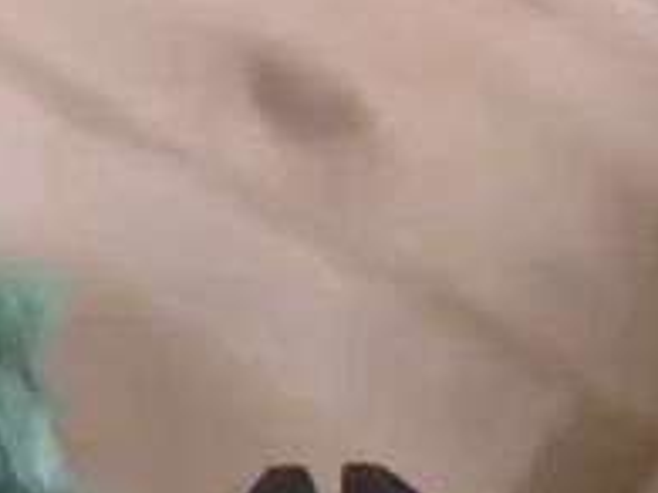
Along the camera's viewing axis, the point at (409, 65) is 29.2 cm out.
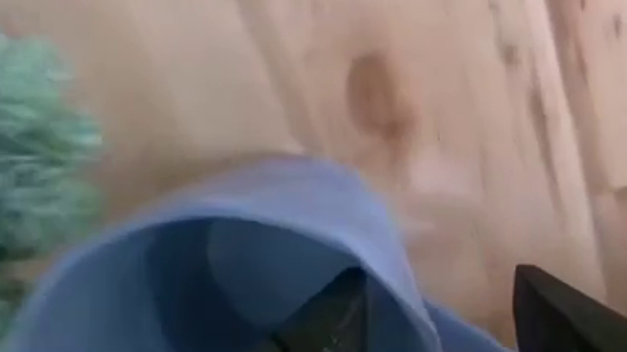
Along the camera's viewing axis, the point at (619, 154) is 17.6 cm out.
